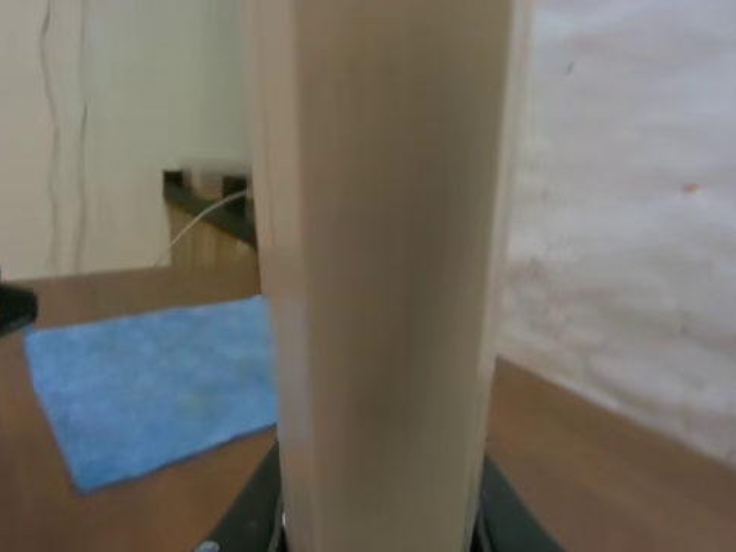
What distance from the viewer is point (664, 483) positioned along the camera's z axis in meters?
0.44

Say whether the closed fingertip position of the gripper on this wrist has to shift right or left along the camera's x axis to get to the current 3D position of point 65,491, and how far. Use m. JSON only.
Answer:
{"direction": "left", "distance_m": 0.219}

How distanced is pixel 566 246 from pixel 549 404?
0.598 feet

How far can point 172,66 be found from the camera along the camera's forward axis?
5.299 ft

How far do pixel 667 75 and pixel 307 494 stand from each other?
1.879 feet

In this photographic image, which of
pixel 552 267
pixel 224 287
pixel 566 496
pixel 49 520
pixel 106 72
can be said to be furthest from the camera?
pixel 106 72

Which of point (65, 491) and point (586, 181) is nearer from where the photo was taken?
point (65, 491)

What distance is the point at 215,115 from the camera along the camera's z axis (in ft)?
5.75

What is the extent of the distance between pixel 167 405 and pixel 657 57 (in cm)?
58.8

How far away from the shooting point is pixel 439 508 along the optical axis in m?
0.06

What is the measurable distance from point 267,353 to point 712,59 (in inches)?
21.41

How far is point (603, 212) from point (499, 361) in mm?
224

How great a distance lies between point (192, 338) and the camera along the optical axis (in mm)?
613

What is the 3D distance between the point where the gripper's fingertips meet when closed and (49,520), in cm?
34.5

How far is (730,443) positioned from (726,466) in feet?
0.07

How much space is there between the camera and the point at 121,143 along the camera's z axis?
157.6cm

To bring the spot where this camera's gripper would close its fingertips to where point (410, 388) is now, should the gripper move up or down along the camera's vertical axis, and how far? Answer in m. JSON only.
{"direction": "up", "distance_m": 0.019}

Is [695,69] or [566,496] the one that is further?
[695,69]

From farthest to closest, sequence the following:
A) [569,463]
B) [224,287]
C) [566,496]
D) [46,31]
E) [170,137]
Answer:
[170,137], [46,31], [224,287], [569,463], [566,496]

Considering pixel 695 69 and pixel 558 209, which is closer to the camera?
pixel 695 69

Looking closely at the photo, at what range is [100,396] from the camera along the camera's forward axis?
47.7 cm

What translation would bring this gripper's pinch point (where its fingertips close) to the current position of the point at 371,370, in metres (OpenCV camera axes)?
(-0.001, -0.021, -0.045)

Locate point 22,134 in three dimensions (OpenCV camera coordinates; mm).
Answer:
(-956, -392, 1396)

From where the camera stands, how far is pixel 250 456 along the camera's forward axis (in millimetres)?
418

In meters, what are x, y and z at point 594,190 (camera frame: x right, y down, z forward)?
(0.251, -0.094, 0.554)

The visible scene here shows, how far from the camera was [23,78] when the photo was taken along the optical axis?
137.0cm

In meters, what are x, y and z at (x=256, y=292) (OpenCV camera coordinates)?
(-0.174, 0.025, 0.789)
